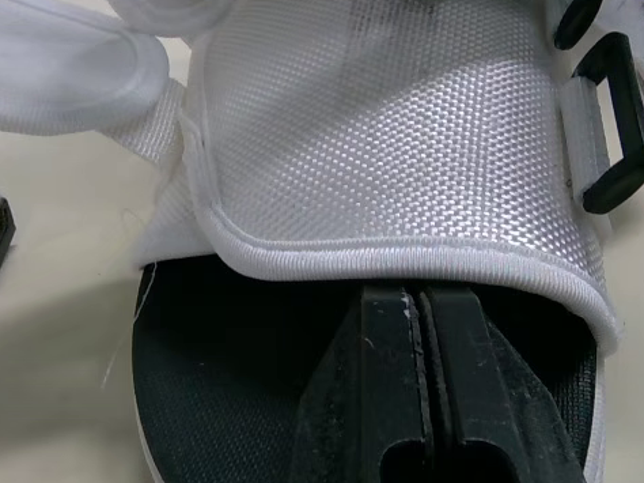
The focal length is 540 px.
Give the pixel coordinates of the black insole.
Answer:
(234, 377)

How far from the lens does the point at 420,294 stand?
3.01 inches

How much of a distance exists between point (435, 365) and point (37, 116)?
10.0 centimetres

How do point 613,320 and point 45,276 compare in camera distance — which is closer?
point 613,320

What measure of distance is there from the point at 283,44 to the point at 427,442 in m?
0.089

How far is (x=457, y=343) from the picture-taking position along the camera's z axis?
0.065 metres

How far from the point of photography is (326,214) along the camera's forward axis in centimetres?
9.1

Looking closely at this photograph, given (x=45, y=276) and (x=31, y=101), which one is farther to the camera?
(x=45, y=276)

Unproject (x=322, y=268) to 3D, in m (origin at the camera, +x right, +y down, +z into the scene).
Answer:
(0.000, 0.004, 0.089)

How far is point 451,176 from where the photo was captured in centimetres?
9.2

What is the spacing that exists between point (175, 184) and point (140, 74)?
0.033 meters

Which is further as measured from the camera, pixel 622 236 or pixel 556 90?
pixel 622 236

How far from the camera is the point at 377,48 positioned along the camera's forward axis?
4.23 inches

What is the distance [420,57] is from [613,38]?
46 mm

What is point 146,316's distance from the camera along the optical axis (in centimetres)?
12.4

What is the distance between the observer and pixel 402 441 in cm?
5.6

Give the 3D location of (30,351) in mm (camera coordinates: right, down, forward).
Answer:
(-83, 32, 159)

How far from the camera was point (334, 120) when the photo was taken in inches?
4.03
